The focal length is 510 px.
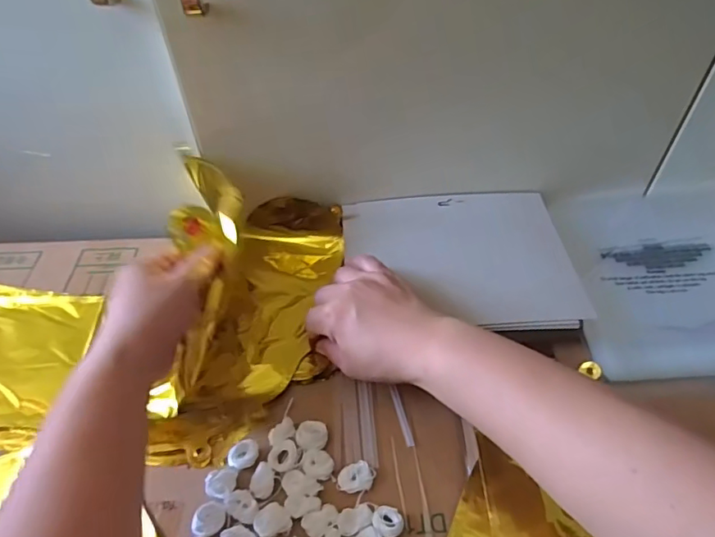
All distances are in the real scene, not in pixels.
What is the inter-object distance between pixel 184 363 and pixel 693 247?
1.628ft

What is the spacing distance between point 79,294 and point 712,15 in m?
0.639

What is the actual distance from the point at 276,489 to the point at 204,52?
46.3 cm

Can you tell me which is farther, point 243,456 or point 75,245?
point 75,245

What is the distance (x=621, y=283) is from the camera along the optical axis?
0.474 m

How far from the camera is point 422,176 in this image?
71.4 centimetres

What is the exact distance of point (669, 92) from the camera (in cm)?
51.9

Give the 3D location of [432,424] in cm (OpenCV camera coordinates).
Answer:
(5.9, 12.1, 39.6)

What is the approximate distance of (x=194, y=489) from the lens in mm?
371

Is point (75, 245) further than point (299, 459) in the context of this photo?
Yes

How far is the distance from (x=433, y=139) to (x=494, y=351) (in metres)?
0.443

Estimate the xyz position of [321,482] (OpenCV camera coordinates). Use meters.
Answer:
(-0.026, 0.151, 0.364)

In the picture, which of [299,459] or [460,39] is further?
[460,39]

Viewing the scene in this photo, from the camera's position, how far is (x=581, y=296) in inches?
17.33

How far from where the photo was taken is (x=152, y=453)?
0.380 metres

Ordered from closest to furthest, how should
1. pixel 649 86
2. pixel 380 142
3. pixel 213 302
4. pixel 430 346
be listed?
pixel 430 346
pixel 213 302
pixel 649 86
pixel 380 142

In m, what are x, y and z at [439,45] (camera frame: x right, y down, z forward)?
(0.105, -0.282, 0.643)

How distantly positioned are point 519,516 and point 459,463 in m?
0.053

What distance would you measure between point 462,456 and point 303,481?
11.7 cm

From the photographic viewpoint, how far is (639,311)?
44.8cm

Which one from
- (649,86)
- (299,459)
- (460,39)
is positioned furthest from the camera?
(460,39)

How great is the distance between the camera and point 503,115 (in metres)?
0.647

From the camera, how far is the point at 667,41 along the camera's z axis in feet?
1.639
